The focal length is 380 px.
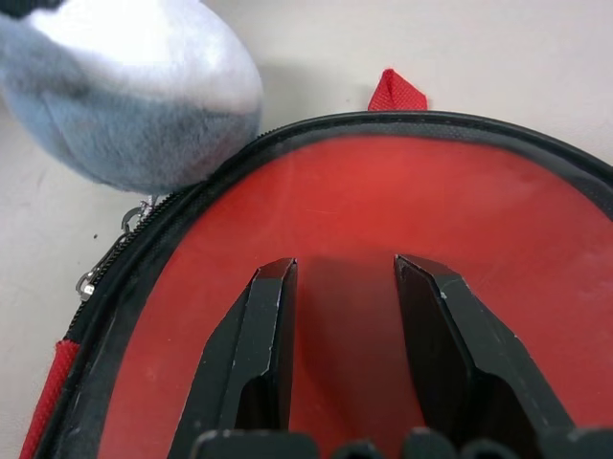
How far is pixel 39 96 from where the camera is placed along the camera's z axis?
0.298 ft

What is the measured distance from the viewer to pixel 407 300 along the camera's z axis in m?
0.089

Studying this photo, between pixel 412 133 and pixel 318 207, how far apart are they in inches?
1.70

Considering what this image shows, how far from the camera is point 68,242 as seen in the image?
5.72 inches

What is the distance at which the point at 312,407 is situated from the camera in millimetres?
85

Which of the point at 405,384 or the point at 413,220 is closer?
the point at 405,384

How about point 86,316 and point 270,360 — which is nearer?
point 270,360

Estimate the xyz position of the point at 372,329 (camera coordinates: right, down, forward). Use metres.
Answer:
(0.018, 0.025, 0.096)

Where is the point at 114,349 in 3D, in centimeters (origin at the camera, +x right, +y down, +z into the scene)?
(-5.3, 3.4, 10.6)

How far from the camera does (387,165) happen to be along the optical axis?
0.126 meters

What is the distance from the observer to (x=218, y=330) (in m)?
0.069

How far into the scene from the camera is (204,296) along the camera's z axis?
111mm

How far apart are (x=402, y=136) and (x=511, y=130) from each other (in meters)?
0.036

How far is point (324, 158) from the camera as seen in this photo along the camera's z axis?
130mm

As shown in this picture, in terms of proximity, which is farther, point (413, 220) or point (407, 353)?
point (413, 220)

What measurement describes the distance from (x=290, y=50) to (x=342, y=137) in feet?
0.271

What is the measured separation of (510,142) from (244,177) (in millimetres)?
90

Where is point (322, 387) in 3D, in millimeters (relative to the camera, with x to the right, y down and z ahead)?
(5, 37, 87)

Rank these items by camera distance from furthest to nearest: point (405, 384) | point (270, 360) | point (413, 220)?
1. point (413, 220)
2. point (405, 384)
3. point (270, 360)

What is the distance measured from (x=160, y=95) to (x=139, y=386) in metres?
0.079

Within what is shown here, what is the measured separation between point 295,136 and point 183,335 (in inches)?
2.99

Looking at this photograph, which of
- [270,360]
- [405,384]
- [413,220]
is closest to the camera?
[270,360]

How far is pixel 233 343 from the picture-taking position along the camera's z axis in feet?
0.216
